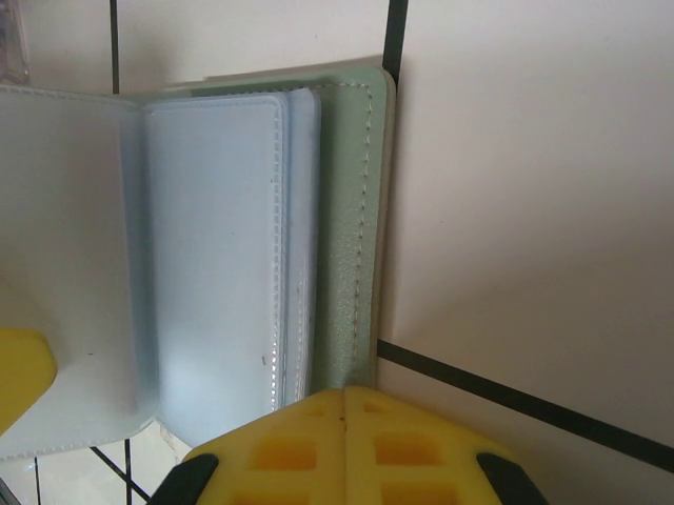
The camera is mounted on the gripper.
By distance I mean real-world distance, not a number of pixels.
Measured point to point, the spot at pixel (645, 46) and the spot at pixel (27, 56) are 0.204 m apart.
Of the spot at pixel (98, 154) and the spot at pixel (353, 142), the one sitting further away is the spot at pixel (98, 154).
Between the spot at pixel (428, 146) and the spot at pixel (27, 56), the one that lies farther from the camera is the spot at pixel (27, 56).
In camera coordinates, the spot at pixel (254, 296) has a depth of 0.090 m.
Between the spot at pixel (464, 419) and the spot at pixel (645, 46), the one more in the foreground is the spot at pixel (645, 46).
